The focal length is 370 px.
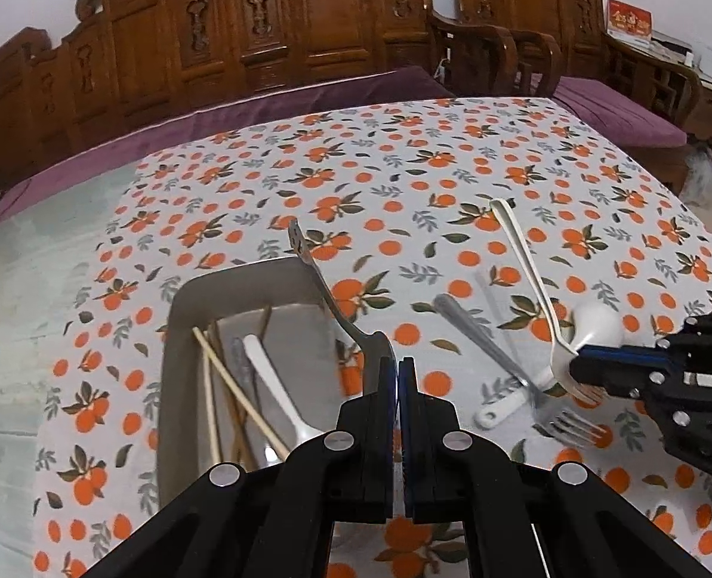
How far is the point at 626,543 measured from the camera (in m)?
0.041

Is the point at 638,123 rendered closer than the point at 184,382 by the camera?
No

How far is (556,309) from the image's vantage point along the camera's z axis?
0.938 ft

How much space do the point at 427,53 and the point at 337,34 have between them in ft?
1.059

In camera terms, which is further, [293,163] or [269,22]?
[269,22]

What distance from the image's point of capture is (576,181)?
1.373ft

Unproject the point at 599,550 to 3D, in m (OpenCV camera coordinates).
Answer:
(0.039, 0.046, 0.040)

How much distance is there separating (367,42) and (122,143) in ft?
2.976

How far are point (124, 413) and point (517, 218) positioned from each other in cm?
43.6

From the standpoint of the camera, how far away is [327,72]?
3.575ft

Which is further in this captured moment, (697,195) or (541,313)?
(697,195)

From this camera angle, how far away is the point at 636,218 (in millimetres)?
357

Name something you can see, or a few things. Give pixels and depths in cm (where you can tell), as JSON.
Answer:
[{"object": "orange-print cloth", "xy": [457, 157], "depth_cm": 46.9}, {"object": "metal fork", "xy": [492, 355], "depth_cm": 26.5}, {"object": "grey metal tray", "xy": [182, 306], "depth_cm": 27.2}, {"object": "metal spoon", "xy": [332, 301]}, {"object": "white plastic spoon", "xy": [277, 396], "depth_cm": 25.2}]

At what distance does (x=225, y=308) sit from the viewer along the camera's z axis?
0.304 m

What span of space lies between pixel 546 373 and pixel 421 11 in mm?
1276

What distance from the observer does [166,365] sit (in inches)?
8.99

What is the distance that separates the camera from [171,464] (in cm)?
19.1

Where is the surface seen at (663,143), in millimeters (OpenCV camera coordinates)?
(926, -446, 760)
